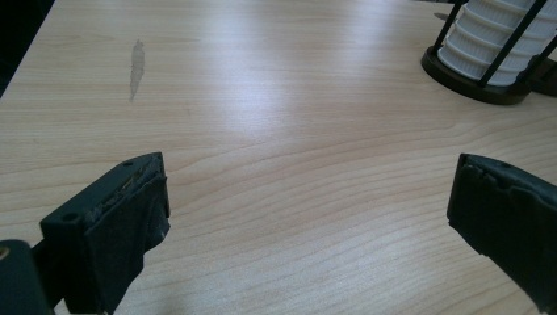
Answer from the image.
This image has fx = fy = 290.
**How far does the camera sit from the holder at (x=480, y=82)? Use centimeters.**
27 cm

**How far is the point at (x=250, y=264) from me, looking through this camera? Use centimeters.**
12 cm

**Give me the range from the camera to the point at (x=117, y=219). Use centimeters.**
6 cm

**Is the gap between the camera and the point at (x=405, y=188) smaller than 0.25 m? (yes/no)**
yes

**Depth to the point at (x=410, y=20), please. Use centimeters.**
43 cm

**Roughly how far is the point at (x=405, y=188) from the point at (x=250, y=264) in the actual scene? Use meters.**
0.10 m

